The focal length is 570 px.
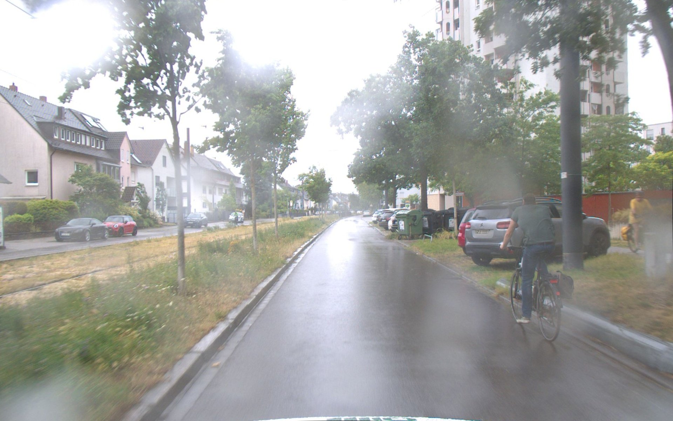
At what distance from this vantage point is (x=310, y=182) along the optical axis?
58095 millimetres

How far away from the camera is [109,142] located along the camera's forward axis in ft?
198

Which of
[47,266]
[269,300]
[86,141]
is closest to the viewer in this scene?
[269,300]

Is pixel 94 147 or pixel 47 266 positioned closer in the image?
pixel 47 266

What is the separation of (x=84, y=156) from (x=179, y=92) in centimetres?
4937

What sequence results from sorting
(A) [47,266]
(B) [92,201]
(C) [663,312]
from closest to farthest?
(C) [663,312]
(A) [47,266]
(B) [92,201]

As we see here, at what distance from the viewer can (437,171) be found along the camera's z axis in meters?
28.5

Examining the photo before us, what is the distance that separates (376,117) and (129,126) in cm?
2425

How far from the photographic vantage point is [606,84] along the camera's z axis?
33.1 feet

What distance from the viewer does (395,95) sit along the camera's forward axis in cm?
3052

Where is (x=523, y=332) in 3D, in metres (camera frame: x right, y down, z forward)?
(2.12, 1.39, 6.61)

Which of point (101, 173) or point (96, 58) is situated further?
point (101, 173)

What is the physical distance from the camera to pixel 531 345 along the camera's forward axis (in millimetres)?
6465

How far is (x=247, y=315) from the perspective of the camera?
7992 millimetres

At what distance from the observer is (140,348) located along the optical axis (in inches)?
207

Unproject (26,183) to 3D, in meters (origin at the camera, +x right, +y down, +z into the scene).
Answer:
(-26.35, -1.86, 47.19)

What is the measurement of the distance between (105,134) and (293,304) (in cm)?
5863

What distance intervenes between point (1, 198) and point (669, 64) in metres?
51.4

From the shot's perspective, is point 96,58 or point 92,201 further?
point 92,201

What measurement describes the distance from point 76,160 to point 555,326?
52.7m

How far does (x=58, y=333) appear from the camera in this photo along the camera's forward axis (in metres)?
5.43

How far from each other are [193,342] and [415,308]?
377 centimetres

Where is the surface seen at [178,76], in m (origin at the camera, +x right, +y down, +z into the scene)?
(-2.55, -1.94, 8.79)
